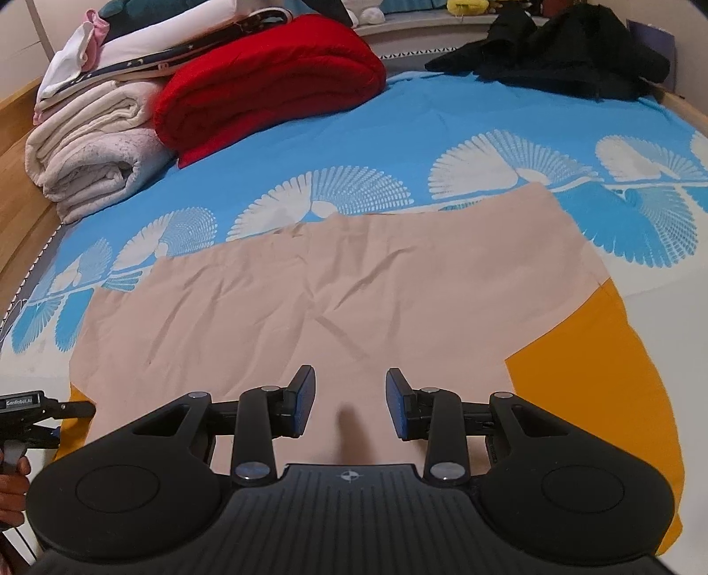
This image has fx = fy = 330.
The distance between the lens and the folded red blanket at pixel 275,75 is 23.7 inches.
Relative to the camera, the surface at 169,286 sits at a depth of 11.7 inches.
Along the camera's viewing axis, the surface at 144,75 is 24.5 inches out.
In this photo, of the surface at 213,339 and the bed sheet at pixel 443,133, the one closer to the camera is the surface at 213,339.
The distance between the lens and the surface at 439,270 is 10.2 inches.
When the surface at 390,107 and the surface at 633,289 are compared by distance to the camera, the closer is the surface at 633,289.
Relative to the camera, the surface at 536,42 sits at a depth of 23.5 inches.
